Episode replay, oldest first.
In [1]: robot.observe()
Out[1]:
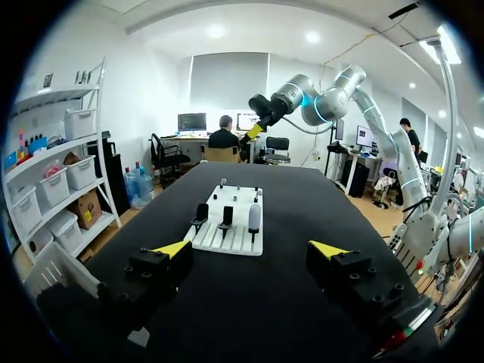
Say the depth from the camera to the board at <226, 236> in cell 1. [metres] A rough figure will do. ~0.3 m
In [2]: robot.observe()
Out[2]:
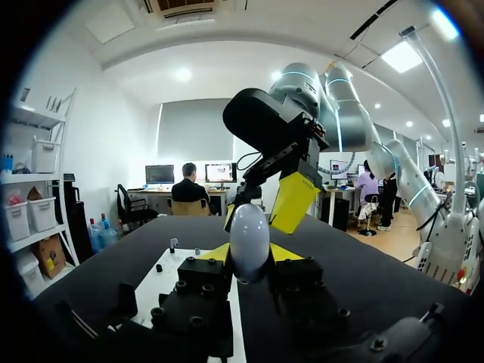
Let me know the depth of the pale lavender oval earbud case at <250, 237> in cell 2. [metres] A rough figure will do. ~0.1 m
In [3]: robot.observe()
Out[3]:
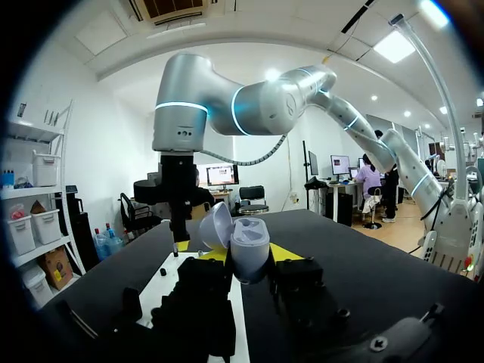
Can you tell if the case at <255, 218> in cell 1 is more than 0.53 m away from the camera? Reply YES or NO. NO
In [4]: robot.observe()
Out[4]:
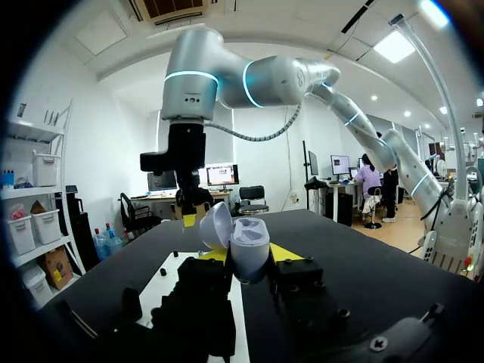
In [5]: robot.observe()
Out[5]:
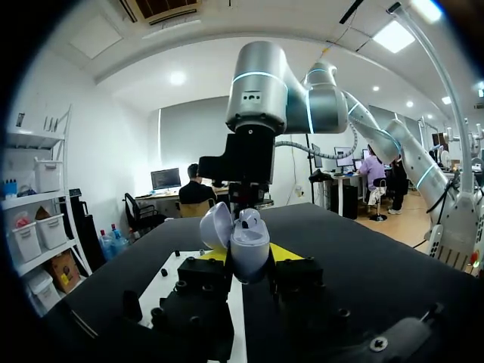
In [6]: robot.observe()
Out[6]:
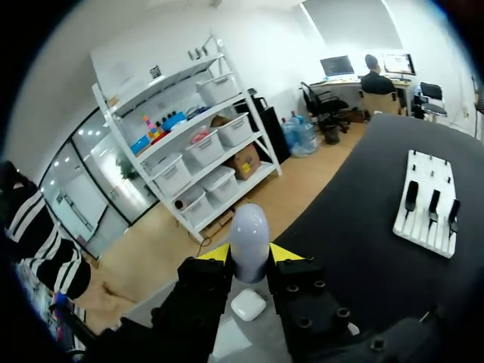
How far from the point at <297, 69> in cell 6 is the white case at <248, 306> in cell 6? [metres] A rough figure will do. ~2.9 m
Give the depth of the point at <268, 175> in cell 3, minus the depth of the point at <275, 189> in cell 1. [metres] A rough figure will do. 2.4 m
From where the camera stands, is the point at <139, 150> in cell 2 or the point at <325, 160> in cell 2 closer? The point at <139, 150> in cell 2
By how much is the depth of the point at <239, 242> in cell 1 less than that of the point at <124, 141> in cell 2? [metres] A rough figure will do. 1.7 m
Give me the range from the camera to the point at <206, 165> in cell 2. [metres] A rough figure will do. ~2.7 m
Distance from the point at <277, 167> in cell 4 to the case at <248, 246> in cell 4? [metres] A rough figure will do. ~3.0 m
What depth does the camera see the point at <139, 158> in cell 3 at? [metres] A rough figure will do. ~2.5 m
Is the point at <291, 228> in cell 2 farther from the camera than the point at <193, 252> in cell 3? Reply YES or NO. NO
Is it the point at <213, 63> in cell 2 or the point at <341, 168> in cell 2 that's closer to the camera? The point at <213, 63> in cell 2
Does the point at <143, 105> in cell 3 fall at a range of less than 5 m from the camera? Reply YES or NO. YES
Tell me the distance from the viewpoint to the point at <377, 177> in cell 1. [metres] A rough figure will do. ~2.6 m
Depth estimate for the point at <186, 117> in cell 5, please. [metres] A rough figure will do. ~2.8 m
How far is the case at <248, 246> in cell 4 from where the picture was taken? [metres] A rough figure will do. ~0.1 m
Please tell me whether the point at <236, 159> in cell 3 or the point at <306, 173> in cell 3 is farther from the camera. The point at <236, 159> in cell 3
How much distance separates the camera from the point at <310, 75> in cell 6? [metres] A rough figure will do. ~2.2 m
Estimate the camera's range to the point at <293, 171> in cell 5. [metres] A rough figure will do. ~3.0 m
